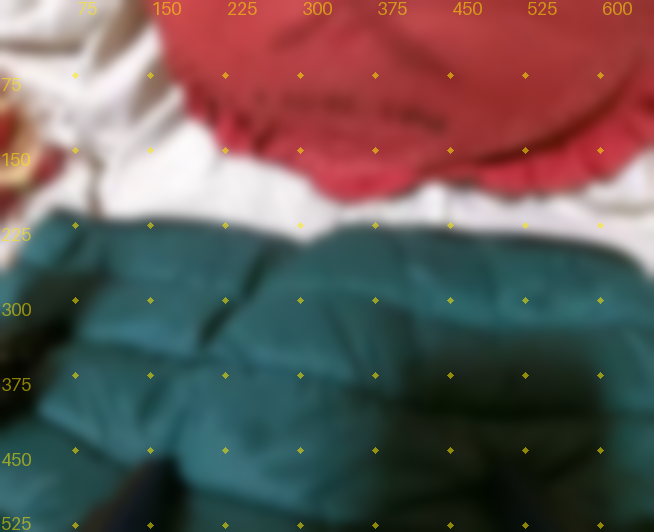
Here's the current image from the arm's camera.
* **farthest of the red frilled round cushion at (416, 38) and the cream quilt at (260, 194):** The cream quilt.
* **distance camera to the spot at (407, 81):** 226 mm.
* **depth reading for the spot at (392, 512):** 83 mm.
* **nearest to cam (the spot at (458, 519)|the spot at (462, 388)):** The spot at (458, 519).
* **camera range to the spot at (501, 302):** 136 mm.
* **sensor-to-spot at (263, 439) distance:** 100 mm.
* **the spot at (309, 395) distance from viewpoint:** 112 mm.
